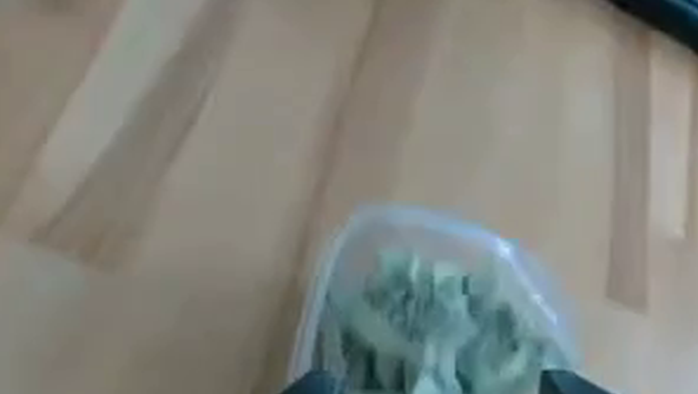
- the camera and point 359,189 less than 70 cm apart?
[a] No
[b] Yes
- b
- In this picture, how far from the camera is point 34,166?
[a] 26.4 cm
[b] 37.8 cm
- a
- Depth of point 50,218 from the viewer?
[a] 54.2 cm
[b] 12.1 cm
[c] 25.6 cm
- c
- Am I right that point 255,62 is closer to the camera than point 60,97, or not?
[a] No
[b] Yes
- a
